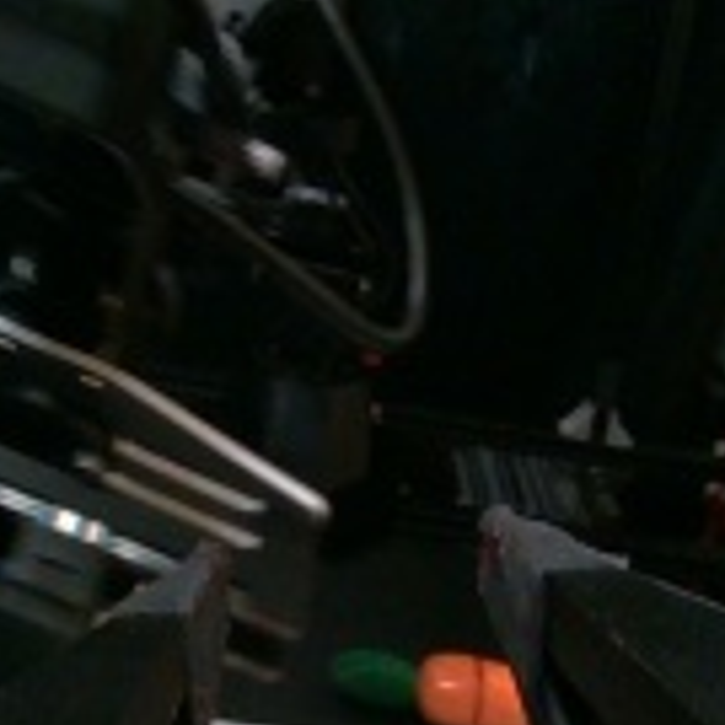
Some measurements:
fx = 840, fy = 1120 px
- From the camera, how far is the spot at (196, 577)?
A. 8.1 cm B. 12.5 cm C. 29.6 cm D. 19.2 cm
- B
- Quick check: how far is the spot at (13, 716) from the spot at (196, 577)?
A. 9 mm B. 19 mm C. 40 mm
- C
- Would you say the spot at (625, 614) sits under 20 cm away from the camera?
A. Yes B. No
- A
